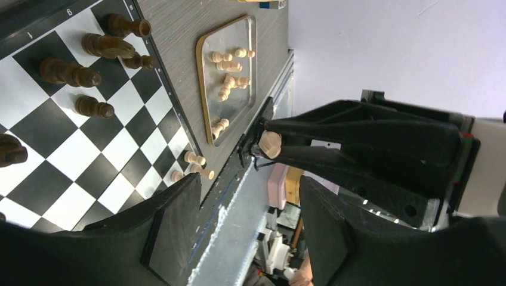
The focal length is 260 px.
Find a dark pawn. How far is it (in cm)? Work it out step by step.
Position in the image: (90, 107)
Endpoints: (76, 102), (113, 114)
Span in pixels = sqrt((113 - 76)^2 + (114 - 102)^2) = 39 px
True span: about 3.0 cm
Distance from the camera = focal length * true span / span in pixels = 260 * 3.0 / 39 = 20.0 cm
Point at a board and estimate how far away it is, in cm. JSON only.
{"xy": [99, 164], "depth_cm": 22.6}
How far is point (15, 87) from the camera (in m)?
0.157
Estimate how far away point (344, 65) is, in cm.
76.4
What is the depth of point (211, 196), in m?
0.502
